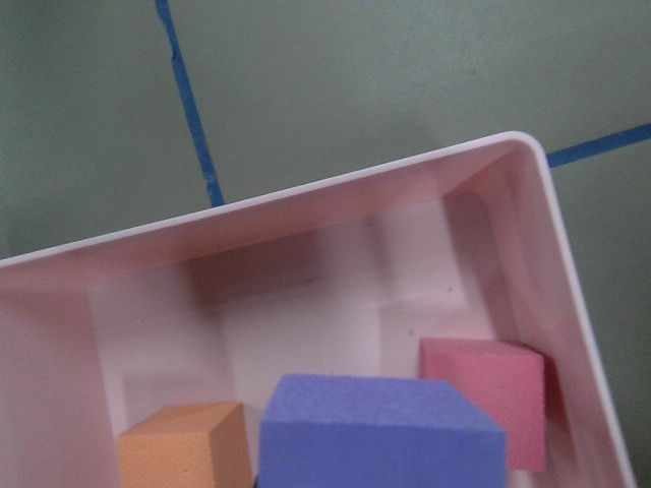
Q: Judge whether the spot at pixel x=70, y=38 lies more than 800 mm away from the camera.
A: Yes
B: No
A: B: No
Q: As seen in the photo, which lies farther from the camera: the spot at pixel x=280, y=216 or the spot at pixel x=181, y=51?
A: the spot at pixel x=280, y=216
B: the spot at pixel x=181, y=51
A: B: the spot at pixel x=181, y=51
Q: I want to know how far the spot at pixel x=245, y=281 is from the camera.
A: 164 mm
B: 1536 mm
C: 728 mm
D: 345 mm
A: D: 345 mm
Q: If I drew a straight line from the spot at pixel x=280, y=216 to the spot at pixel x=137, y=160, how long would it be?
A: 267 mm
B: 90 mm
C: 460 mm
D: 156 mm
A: D: 156 mm
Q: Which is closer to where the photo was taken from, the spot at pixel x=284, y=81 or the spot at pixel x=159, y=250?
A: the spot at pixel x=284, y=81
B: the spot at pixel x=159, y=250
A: B: the spot at pixel x=159, y=250
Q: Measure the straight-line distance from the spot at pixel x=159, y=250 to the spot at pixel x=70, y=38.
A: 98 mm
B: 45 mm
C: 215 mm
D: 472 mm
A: C: 215 mm
